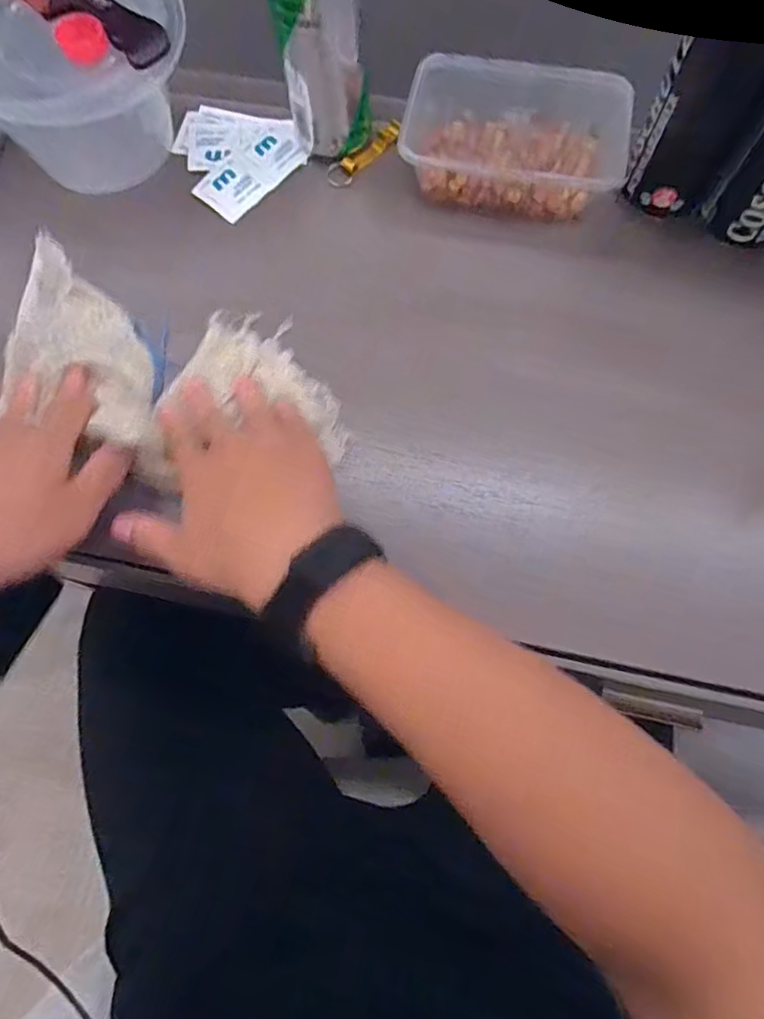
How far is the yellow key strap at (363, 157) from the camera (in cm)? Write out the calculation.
Endpoints: (330, 184), (399, 123)
True size: about 7.8 cm
Size in pixels = sqrt((399 - 330)^2 + (184 - 123)^2) = 92 px
Focal length: about 550 px
Distance = focal length * true size / size in pixels = 550 * 7.8 / 92 = 46.6 cm
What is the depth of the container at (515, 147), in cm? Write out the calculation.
Endpoints: (400, 124), (629, 152)
True size: about 18.6 cm
Size in pixels = sqrt((629 - 400)^2 + (152 - 124)^2) = 231 px
Distance = focal length * true size / size in pixels = 550 * 18.6 / 231 = 44.3 cm
